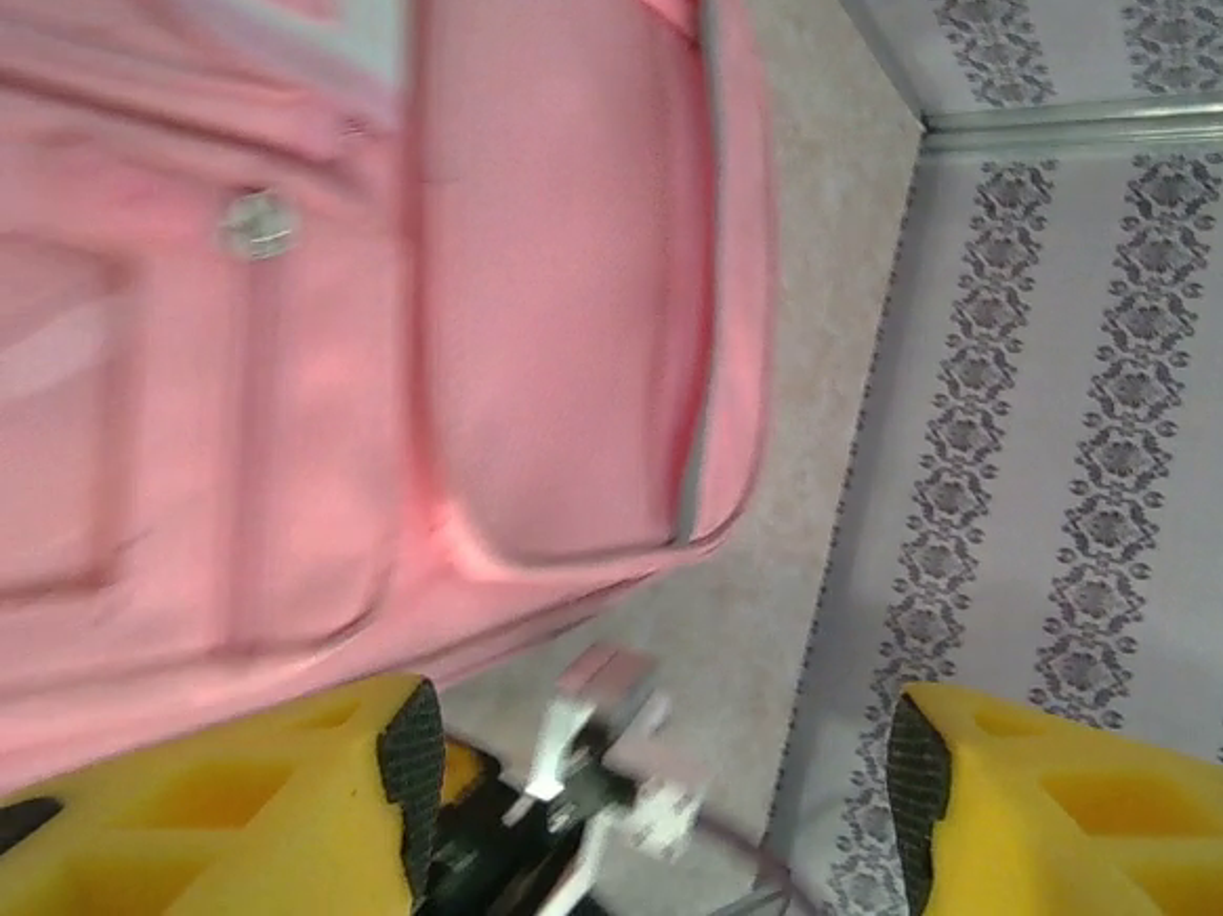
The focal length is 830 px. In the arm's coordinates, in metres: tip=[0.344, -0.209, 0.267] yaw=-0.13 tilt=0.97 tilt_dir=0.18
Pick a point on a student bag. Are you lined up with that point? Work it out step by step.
Student bag: pixel (316, 286)
Where the gripper would land if lowered vertically: (157, 510)
Gap right in the picture ≈ 0.043 m
Gap up in the picture ≈ 0.044 m
Picture right, in the arm's axes = (cos(yaw), sin(yaw)) = (cos(-0.13), sin(-0.13)) = (0.992, -0.130)
Picture up, in the arm's axes = (-sin(yaw), cos(yaw)) = (0.130, 0.992)
Move = gap right × picture right + gap up × picture up = 0.043 × (0.992, -0.130) + 0.044 × (0.130, 0.992) = (0.048, 0.038) m
Target = tip + move = (0.344, -0.209) + (0.048, 0.038) = (0.392, -0.171) m
Distance to move = √(0.048² + 0.038²) = 0.061 m
Lined up (within 0.02 m)? 0.061 ≥ 0.02, so no
